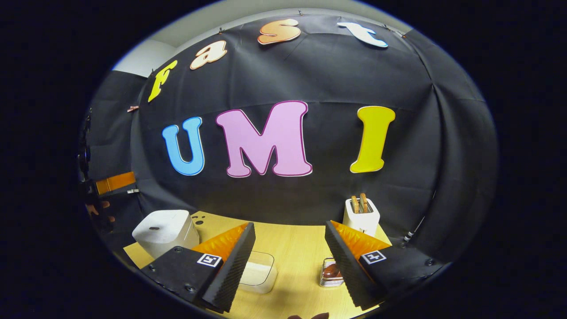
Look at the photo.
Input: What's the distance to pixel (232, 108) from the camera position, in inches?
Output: 18.8 in.
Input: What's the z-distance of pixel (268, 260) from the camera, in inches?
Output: 16.4 in.
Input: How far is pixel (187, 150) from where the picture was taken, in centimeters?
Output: 55.3 cm.
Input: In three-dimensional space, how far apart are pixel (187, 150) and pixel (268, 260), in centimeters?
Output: 63.9 cm.
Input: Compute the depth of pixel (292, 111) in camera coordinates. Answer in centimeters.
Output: 45.3 cm.
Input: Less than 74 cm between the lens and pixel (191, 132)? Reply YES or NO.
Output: YES.
